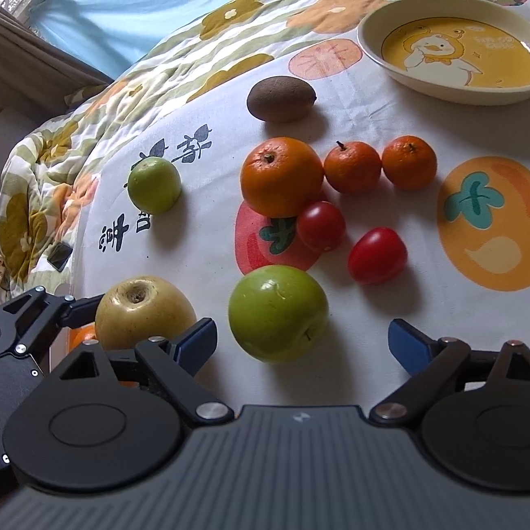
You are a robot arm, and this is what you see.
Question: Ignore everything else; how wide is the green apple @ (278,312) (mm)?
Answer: 53 mm

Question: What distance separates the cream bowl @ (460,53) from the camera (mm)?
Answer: 217 mm

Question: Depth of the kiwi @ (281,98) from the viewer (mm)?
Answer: 234 mm

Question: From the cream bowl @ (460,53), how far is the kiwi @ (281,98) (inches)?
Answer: 7.2 in

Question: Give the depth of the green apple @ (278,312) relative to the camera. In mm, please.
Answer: 144 mm

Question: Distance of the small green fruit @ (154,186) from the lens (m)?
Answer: 0.243 m

